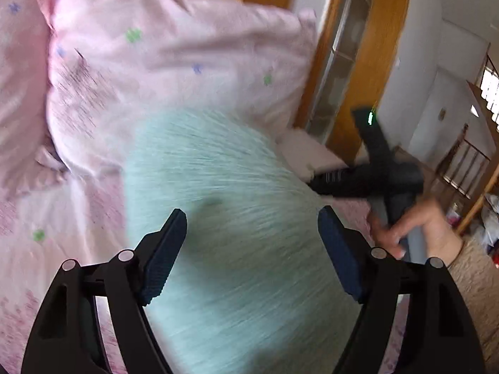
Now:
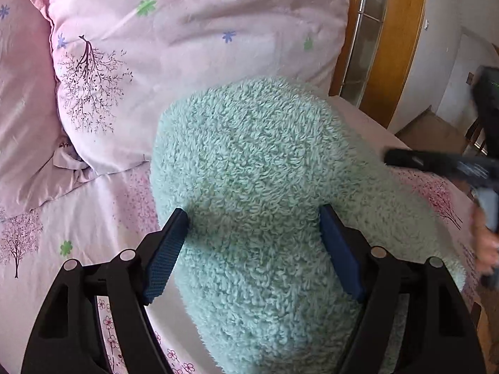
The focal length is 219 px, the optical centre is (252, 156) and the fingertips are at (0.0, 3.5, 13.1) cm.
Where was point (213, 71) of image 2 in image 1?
[181, 97]
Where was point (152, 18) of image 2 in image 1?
[137, 45]
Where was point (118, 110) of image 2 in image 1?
[99, 121]
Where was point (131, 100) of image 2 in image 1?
[111, 113]
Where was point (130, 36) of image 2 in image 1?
[117, 57]
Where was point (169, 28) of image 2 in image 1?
[150, 55]
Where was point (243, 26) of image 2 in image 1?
[211, 60]
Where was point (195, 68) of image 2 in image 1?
[167, 93]
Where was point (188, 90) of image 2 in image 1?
[159, 111]
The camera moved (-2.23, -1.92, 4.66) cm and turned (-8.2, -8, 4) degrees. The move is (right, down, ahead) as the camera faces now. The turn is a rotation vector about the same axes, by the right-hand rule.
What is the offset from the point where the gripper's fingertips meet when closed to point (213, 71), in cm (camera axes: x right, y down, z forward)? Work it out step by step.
In image 1: (181, 97)
Lens distortion: small
Without the rotation = (181, 97) rotated by (8.2, 8, -4) degrees = (206, 69)
Shift in x = 206 - 213 = -7 px, too small to triangulate
Depth ≈ 29.2 cm
Right of the camera ≈ -5.5 cm
Down from the camera ≈ -12.1 cm
From the fingertips = (right, down, depth) - fingertips = (-5.5, -12.1, 29.2) - (0.0, 3.5, 13.1) = (-5.5, -15.6, 16.1) cm
Is that point where the fingertips would close? no
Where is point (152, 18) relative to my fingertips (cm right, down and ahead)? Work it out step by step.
In image 1: (137, 45)
Lens distortion: too large to triangulate
Depth ≈ 20.2 cm
Right of the camera ≈ -11.9 cm
Down from the camera ≈ -16.5 cm
From the fingertips = (right, down, depth) - fingertips = (-11.9, -16.5, 20.2) - (0.0, 3.5, 13.1) = (-11.9, -20.0, 7.1) cm
Is that point where the fingertips would close? no
